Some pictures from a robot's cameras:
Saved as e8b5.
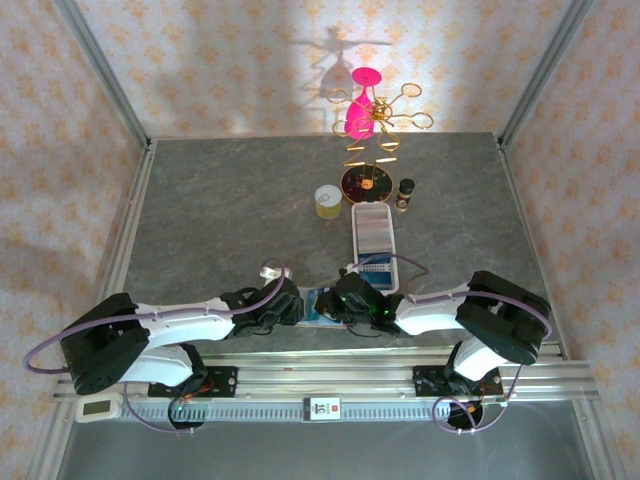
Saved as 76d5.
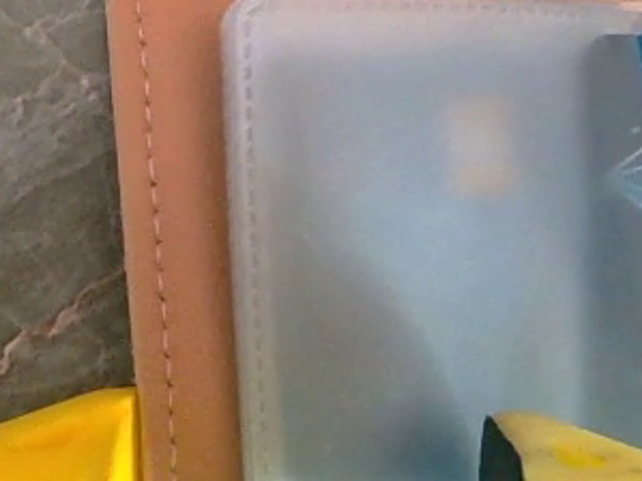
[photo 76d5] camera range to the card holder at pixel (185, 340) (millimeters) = 90
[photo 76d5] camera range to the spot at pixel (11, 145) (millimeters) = 90
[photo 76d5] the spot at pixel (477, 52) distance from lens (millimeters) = 92
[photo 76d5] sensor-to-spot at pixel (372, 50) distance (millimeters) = 89
